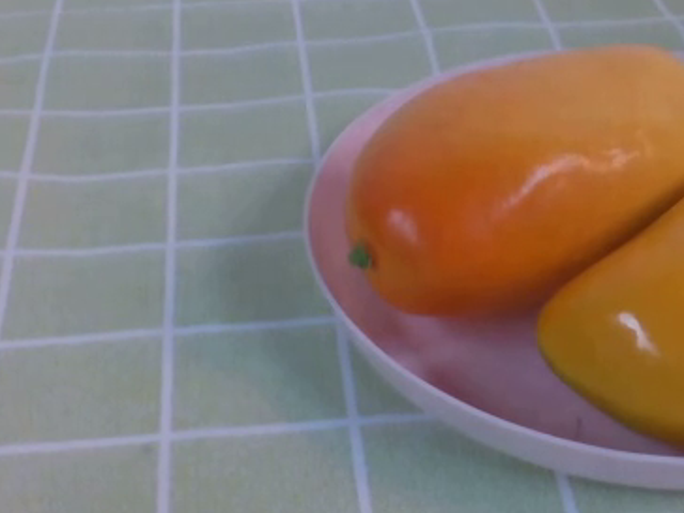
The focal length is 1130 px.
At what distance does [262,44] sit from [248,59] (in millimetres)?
12

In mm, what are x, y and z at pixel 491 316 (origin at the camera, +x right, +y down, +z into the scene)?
(41, 16, 310)

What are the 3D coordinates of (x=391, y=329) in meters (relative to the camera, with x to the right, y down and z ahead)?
(0.014, 0.020, 0.307)

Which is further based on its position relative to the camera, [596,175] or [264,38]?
[264,38]

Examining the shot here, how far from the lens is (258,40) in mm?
443

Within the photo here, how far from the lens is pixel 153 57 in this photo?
43.5 cm

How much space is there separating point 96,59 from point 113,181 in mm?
83

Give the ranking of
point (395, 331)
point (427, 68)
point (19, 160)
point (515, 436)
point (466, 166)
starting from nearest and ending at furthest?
point (515, 436) < point (466, 166) < point (395, 331) < point (19, 160) < point (427, 68)

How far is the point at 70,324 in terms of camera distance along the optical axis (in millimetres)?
318

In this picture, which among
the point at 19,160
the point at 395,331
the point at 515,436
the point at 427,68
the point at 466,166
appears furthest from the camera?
the point at 427,68

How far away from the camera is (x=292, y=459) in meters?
0.277

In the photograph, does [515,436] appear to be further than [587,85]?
No

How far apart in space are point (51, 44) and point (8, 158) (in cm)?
7.9

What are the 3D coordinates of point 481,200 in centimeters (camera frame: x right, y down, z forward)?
(3.4, -1.4, 27.5)

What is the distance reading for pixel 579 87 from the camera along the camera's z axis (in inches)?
11.74

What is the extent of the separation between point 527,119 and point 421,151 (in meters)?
0.028

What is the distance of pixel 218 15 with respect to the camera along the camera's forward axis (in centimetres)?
46.0

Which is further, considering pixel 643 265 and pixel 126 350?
pixel 126 350

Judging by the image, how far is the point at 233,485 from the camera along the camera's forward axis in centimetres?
27.1

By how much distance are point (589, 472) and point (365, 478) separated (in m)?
0.053

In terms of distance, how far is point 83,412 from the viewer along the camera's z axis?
0.291 m

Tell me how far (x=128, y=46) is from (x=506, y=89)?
0.635 feet

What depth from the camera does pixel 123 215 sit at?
358 millimetres
